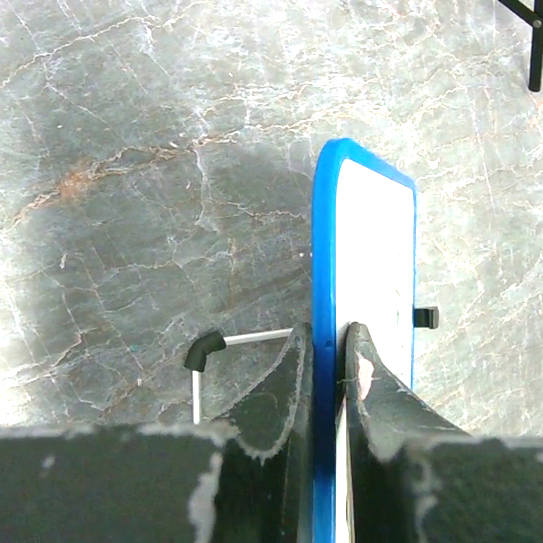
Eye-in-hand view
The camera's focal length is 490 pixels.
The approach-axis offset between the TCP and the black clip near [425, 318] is 4.0 inches.
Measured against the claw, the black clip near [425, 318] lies right.
